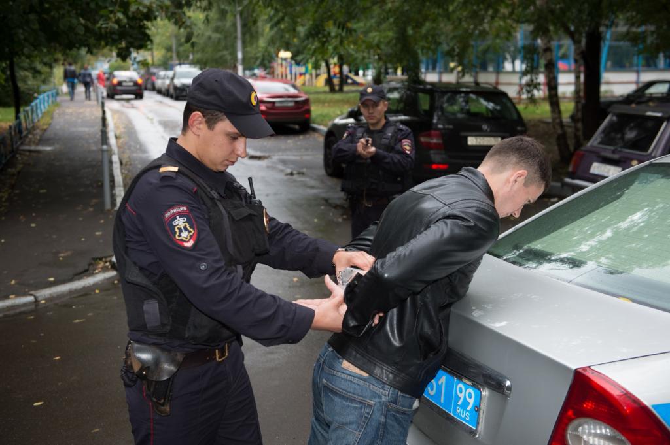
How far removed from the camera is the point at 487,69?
39.0 meters

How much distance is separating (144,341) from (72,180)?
1133 cm

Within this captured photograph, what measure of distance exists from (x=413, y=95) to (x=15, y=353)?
7459 mm

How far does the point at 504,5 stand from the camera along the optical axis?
12.8 metres

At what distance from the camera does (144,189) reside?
222 cm

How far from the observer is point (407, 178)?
5984 mm

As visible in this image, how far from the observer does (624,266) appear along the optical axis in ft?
8.51

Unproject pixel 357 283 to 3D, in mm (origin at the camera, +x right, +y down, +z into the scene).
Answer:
(69, 187, 2141)

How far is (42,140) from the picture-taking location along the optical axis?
746 inches

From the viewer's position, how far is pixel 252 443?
8.56 ft

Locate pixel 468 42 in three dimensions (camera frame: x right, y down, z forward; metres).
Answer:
(2.77, -3.72, 14.39)

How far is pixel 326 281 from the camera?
8.14 feet

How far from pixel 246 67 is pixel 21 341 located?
161ft

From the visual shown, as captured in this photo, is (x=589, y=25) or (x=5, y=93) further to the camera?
(x=5, y=93)

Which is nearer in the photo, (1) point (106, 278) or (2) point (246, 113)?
(2) point (246, 113)

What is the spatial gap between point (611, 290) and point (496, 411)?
25.6 inches

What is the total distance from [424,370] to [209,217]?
858mm

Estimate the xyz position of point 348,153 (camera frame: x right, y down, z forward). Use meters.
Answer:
(0.12, -0.59, 5.97)

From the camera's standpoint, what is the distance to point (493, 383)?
2.15 meters

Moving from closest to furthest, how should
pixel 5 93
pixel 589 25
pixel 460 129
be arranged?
pixel 460 129, pixel 589 25, pixel 5 93

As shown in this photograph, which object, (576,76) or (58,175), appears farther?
(576,76)

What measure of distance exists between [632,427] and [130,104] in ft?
113

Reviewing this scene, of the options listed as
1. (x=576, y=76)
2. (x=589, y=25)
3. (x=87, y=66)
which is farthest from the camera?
(x=87, y=66)
